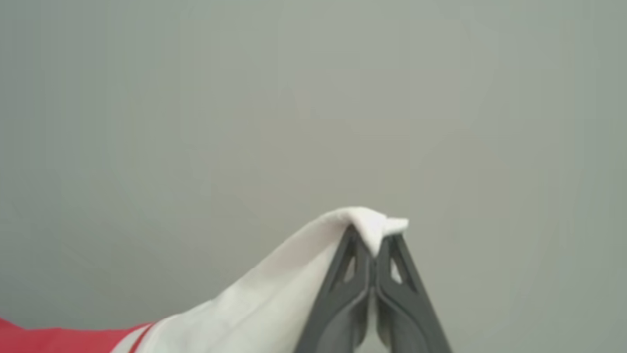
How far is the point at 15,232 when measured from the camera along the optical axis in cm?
56.9

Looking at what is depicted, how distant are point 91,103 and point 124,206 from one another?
122 mm

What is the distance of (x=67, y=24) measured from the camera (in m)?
0.435

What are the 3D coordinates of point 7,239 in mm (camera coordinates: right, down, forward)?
(-431, 91, 579)

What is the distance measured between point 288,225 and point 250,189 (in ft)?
0.184

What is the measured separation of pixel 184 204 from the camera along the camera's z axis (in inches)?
17.83

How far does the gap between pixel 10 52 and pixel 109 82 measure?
14.1cm

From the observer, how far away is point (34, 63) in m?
0.467

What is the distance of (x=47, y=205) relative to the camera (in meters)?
0.530

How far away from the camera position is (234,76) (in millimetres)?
389

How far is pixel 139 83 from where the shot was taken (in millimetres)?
425

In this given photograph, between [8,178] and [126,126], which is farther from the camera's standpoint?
[8,178]

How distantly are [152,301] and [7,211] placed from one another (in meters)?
0.240

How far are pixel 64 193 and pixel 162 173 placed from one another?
0.160 metres

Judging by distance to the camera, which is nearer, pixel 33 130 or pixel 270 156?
pixel 270 156

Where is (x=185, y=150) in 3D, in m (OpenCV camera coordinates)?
(-0.135, -0.027, 0.430)

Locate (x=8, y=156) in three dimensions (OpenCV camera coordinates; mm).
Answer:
(-387, -25, 528)

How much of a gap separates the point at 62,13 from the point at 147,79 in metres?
0.115

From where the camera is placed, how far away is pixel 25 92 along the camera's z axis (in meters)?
0.486

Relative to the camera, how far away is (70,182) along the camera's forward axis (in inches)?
19.83

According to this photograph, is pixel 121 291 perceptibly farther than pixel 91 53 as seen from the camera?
Yes
